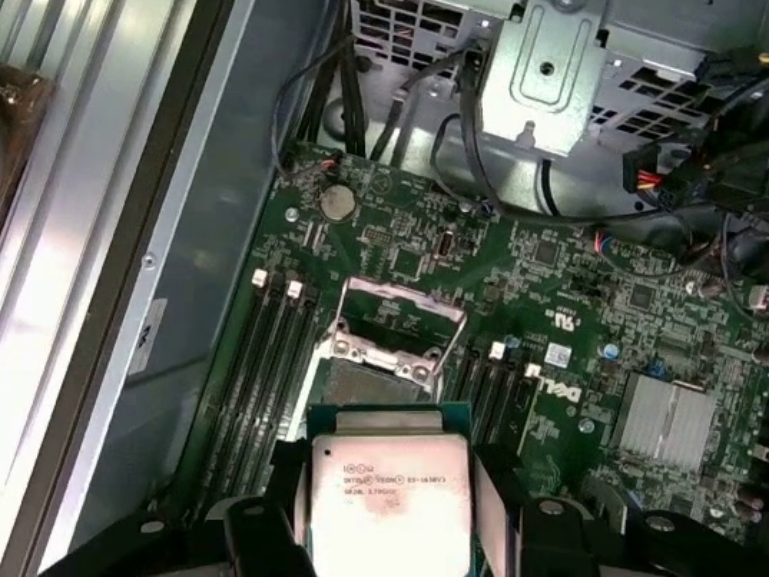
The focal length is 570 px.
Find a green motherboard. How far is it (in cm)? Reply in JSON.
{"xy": [572, 348], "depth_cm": 31.9}
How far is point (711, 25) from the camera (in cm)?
24.9
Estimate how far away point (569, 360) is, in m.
0.319
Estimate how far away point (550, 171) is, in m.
0.341
